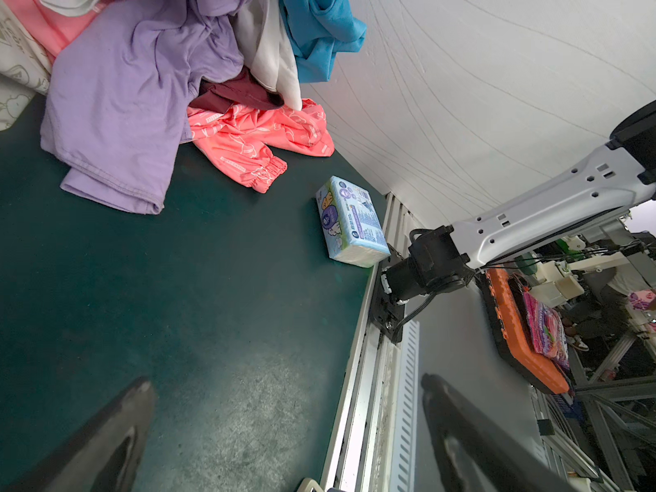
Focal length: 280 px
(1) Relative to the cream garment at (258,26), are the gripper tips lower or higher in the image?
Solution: lower
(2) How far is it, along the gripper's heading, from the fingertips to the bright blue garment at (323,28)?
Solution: 32.3 cm
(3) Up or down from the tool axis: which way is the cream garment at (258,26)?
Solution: up
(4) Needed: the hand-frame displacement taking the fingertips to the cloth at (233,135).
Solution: left by 8.1 cm, up by 3.0 cm and forward by 39.2 cm
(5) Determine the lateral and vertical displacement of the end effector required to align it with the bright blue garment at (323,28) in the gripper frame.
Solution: right by 4.5 cm and up by 14.9 cm
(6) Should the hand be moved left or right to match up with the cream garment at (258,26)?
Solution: left
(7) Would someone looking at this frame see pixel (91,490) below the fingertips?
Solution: yes
